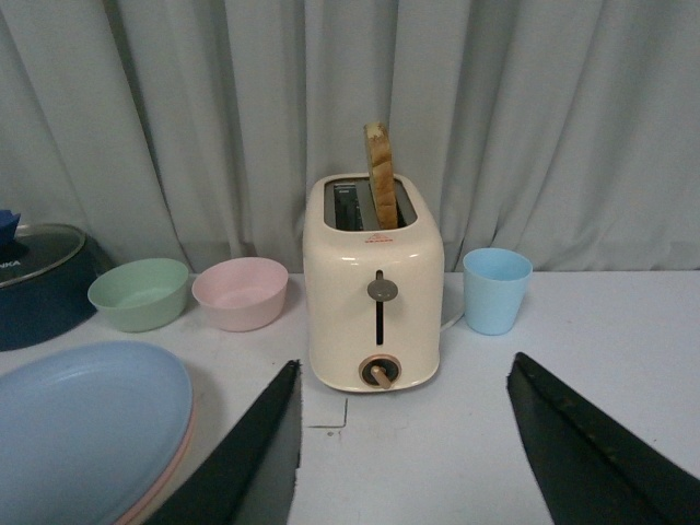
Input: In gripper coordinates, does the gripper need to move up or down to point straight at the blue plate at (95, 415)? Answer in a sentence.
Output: Move down.
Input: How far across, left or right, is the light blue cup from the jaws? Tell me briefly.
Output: Just about 6 inches right.
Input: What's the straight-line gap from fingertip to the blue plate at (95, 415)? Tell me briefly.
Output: Around 16 inches to the blue plate at (95, 415).
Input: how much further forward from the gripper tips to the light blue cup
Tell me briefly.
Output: About 13 inches.
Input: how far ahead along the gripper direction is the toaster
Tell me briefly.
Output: 9 inches along the approach axis.
